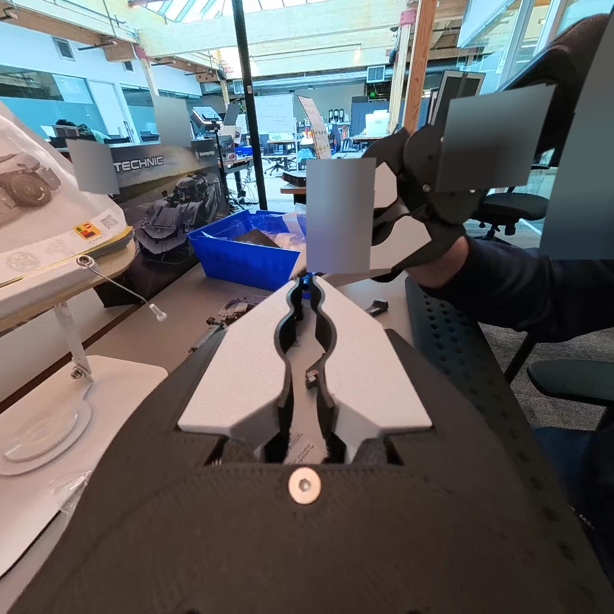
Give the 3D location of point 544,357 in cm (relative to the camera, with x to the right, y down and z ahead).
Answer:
(120.5, 25.4, 130.7)

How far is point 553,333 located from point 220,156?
329.6 cm

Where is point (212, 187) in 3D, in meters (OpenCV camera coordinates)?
(-0.250, -0.315, 0.682)

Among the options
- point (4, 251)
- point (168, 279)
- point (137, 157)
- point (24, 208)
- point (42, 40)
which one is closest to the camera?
point (4, 251)

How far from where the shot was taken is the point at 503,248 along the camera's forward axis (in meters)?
0.32

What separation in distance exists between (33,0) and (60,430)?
762.6 cm

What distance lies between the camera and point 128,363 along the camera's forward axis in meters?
0.37

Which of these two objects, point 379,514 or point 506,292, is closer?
point 379,514

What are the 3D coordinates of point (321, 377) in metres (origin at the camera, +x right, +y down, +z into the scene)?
(0.004, 0.021, 0.076)

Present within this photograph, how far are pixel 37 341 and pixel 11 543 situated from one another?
329mm

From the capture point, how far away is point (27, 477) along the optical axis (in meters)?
0.25

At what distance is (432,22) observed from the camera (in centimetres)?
281.7

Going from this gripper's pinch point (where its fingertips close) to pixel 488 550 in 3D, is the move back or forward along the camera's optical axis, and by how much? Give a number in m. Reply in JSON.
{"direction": "back", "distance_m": 0.110}

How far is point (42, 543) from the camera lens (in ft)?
0.69

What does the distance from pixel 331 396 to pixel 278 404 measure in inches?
0.58

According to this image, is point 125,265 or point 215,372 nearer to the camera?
point 215,372

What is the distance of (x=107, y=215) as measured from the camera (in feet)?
0.89

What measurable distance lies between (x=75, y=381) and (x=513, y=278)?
0.58 m

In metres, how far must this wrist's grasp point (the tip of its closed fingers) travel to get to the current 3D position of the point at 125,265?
0.25

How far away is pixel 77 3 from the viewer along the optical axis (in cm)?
439.3

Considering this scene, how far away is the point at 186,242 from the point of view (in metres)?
0.61

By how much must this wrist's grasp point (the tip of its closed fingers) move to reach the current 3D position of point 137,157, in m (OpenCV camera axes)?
(-0.306, -0.256, 0.314)

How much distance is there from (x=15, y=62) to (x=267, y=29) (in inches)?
174.93

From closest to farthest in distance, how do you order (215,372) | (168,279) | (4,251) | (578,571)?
(215,372), (578,571), (4,251), (168,279)

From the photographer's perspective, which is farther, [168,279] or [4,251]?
[168,279]

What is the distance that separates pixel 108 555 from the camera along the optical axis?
1.61 inches

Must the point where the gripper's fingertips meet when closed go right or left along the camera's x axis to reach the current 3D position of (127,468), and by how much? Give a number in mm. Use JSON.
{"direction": "left", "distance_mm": 39}
